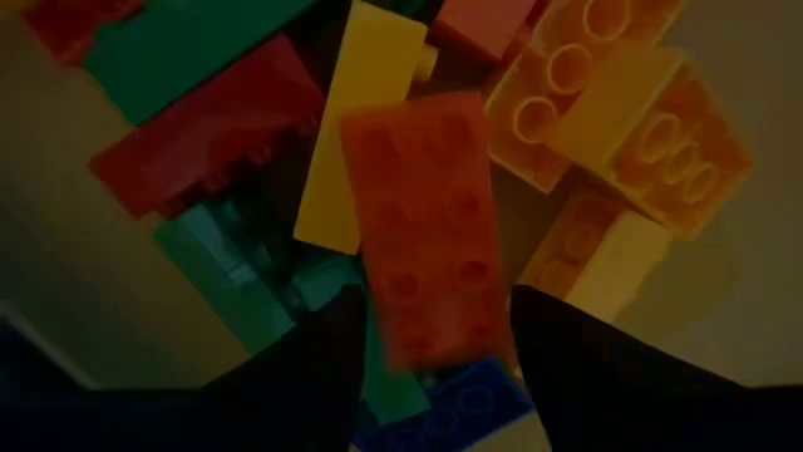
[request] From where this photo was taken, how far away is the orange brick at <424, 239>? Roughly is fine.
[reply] 9 centimeters.
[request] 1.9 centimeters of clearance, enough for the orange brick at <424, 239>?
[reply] Nope.
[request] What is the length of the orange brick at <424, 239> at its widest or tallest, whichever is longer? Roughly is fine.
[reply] 6 centimeters.
